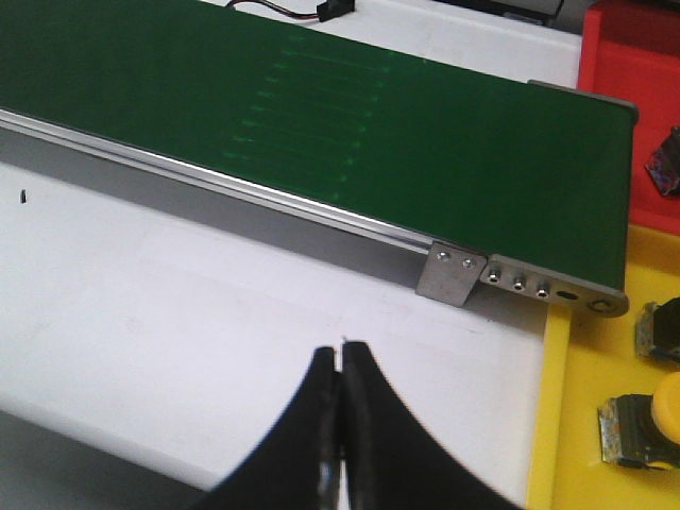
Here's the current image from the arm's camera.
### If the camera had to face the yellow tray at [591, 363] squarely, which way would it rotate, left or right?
right

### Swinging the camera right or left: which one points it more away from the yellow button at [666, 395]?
left

